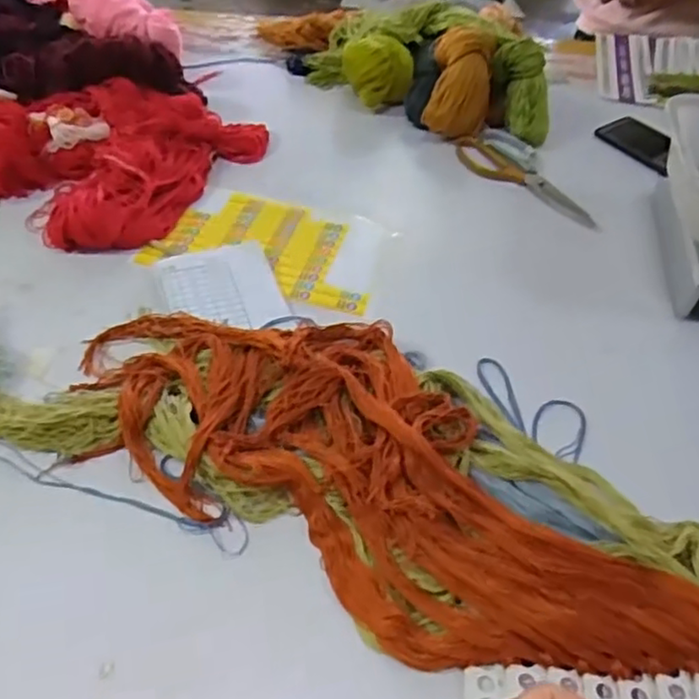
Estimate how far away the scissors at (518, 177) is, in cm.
83.1
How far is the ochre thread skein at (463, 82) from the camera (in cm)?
87.8
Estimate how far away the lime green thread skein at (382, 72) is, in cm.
92.0
